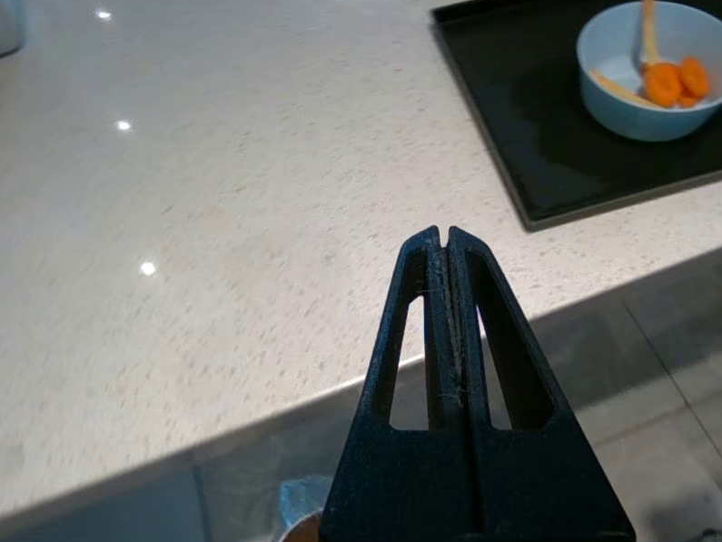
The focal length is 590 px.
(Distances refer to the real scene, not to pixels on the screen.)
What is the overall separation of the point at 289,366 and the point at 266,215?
11.4 cm

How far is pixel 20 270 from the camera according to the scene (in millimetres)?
418

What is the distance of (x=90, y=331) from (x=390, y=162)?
23.2 cm

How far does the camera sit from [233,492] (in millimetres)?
1073

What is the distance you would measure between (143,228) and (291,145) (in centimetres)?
12.1

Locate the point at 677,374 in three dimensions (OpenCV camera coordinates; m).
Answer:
(0.599, 0.195, 1.087)

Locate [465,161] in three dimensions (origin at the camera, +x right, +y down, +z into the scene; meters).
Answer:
(0.075, -0.079, 0.426)

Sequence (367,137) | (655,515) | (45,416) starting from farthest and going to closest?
(655,515) → (367,137) → (45,416)

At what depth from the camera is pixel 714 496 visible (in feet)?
3.24

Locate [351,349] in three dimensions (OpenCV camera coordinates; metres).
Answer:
(-0.006, 0.048, 0.366)

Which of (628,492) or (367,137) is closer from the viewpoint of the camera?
(367,137)

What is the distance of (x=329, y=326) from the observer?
0.37 m

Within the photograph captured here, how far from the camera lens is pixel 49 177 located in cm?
45.5

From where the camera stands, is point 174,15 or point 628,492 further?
point 628,492

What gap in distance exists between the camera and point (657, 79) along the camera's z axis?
16.48 inches

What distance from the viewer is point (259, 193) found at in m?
0.43

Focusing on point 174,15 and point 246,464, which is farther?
point 246,464

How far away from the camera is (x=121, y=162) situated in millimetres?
455

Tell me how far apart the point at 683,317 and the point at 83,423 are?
1.11m

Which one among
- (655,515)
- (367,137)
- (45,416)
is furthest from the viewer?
(655,515)

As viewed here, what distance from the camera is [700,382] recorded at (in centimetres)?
107.5

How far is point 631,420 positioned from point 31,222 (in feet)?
3.31

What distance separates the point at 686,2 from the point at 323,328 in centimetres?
40.9
